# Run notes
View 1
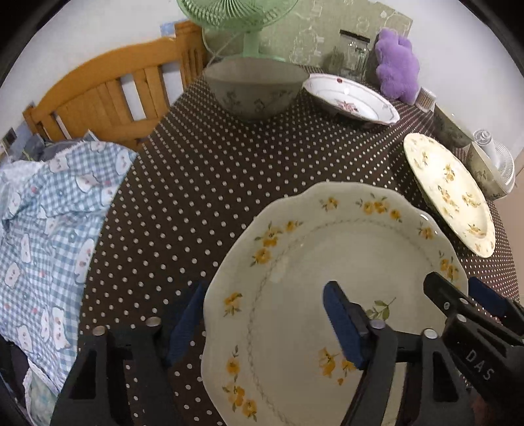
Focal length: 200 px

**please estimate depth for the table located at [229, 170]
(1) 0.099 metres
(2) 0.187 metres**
2

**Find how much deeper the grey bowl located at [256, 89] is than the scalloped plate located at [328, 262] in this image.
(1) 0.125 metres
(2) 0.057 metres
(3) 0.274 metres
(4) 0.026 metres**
4

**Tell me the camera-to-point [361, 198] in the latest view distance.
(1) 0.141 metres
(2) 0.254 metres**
1

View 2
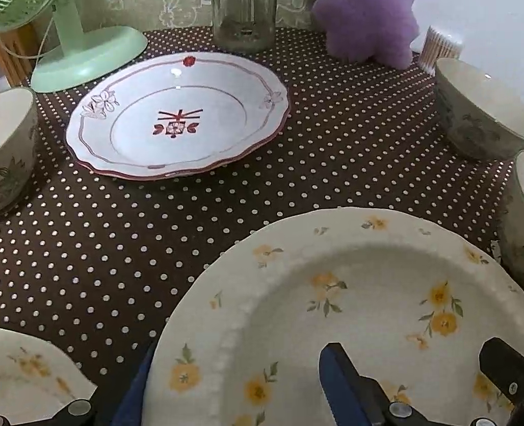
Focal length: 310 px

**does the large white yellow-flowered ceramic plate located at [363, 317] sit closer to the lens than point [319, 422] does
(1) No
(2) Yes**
1

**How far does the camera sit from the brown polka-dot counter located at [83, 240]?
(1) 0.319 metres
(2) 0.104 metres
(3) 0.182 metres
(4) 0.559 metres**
3

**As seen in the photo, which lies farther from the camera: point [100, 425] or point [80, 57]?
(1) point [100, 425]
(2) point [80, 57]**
2

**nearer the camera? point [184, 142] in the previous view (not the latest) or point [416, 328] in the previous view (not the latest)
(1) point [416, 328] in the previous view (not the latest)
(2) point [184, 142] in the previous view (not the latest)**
1

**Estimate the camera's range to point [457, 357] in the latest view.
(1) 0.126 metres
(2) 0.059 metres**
1

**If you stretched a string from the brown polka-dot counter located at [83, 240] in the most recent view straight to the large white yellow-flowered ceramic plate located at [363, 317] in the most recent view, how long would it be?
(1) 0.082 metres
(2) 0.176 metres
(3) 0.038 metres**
2

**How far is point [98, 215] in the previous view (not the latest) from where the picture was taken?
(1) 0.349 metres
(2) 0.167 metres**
1

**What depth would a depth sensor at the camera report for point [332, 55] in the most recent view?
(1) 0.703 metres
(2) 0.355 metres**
2

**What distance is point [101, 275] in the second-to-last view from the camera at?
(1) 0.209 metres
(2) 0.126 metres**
2

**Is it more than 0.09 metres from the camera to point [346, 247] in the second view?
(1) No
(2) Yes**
2

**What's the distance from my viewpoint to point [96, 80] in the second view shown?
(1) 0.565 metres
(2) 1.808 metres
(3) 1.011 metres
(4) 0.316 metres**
4

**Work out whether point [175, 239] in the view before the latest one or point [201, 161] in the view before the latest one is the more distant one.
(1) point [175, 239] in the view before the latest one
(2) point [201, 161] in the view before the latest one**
2

